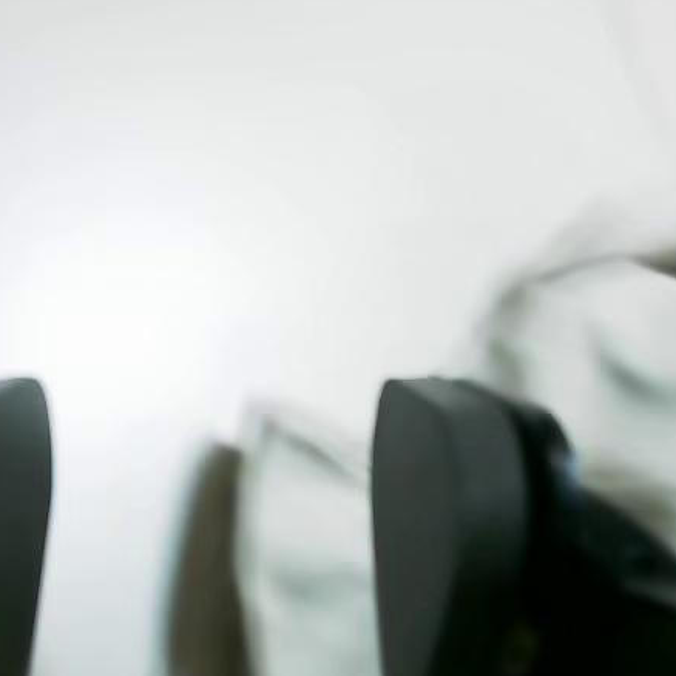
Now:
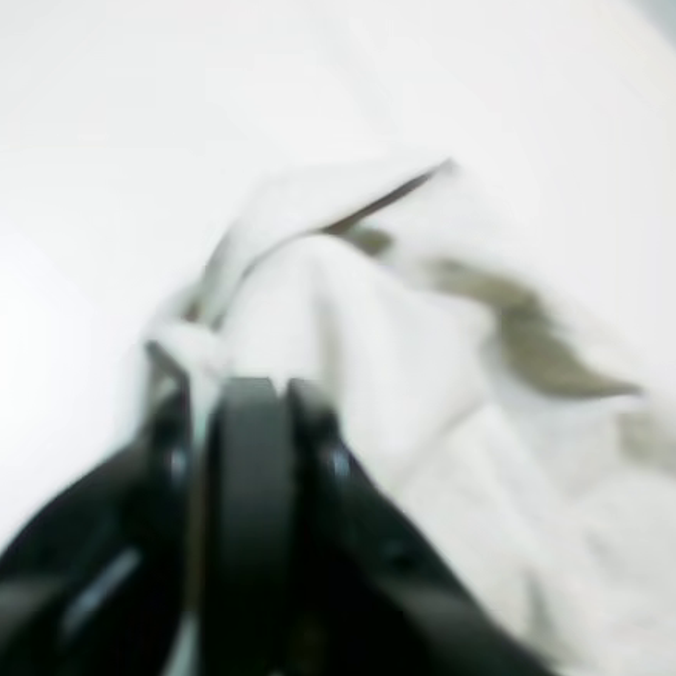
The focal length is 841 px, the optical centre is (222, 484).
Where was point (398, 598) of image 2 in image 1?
on the gripper
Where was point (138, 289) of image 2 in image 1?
[464, 305]
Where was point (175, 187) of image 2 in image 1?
[505, 207]
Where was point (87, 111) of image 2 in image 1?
[433, 116]
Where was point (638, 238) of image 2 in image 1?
out of view
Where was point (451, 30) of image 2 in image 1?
out of view
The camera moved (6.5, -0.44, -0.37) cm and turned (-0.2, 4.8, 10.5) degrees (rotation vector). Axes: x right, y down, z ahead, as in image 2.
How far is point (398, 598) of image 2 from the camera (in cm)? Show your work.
Same point in image 1: it moves with the camera, so can't triangulate
Depth ≈ 8.0 cm
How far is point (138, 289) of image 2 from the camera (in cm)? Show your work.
Same point in image 1: (464, 305)
Lens distortion: small
With the camera's turn undone = (464, 305) rotated by (0.2, -4.8, -10.5) degrees = (354, 271)
Parallax in x = 354 - 138 = 216 px
Pixels from centre = 354 - 222 = 132 px
Depth = (focal length * move right - pixels from centre * move ahead) / parallax = (841 * 6.5 - 132 * (-0.37)) / 216 = (5466.5 - (-48.84)) / 216 = 5515.34 / 216 = 25.5 cm
